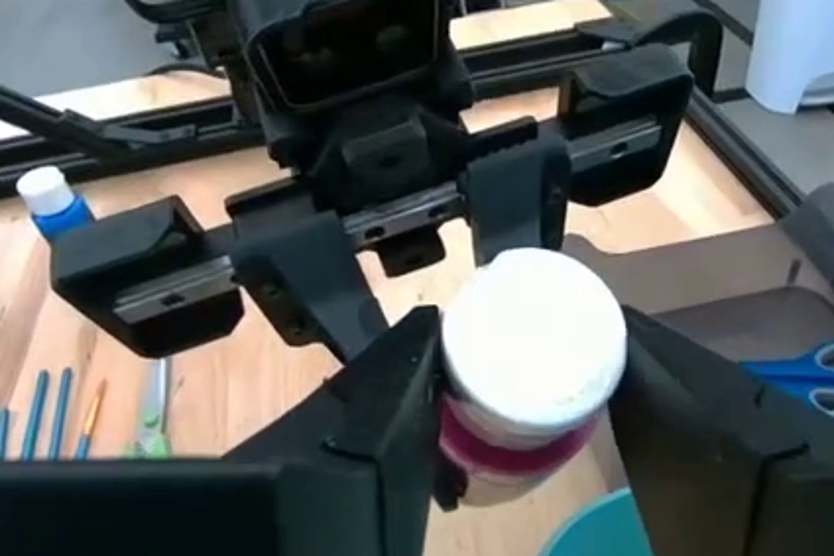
> If the photo were read like a map with north at the top, which of the white cap at (532, 317) or the blue bottle at (59, 211) would be further north?
the blue bottle
> For which would a laser rangefinder at the camera measure a longer light flight time: the white cap at (532, 317) or the blue bottle at (59, 211)?
the blue bottle
> Which direction word would mislead someone about where the blue bottle at (59, 211) is relative to the white cap at (532, 317), right or left?
right
> If the blue bottle at (59, 211) is going to bump into the white cap at (532, 317) by moving sideways, it has to move which way in the picture, right or left?
right
> If a banner gradually covered the image from the bottom up, which of the blue bottle at (59, 211) or the white cap at (532, 317) would be hidden first?
the white cap
> If the blue bottle at (59, 211) and the white cap at (532, 317) were lined up directly in front of the lens without changing how far each is from it, which would stay fully visible, the blue bottle at (59, 211) or the white cap at (532, 317)?
the white cap
